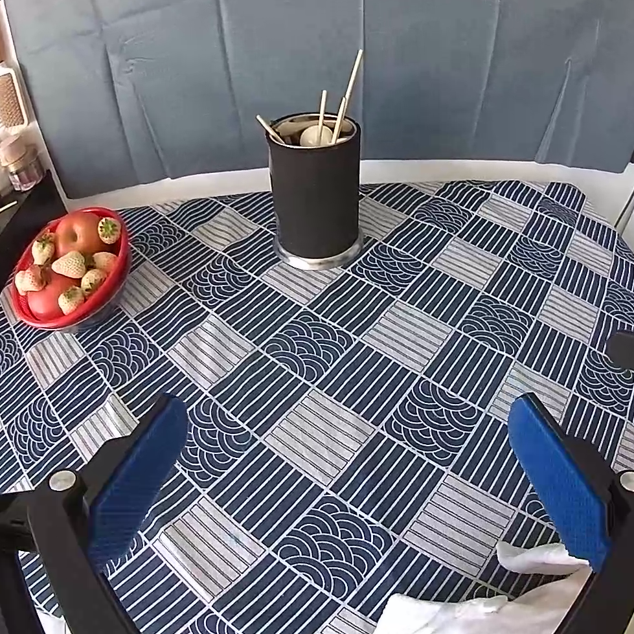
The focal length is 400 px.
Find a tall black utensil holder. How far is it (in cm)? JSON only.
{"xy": [313, 180], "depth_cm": 41.2}
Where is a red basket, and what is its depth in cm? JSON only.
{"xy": [118, 274], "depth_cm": 39.3}
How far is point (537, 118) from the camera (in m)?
0.617
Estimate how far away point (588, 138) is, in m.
0.645
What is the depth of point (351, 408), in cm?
36.1
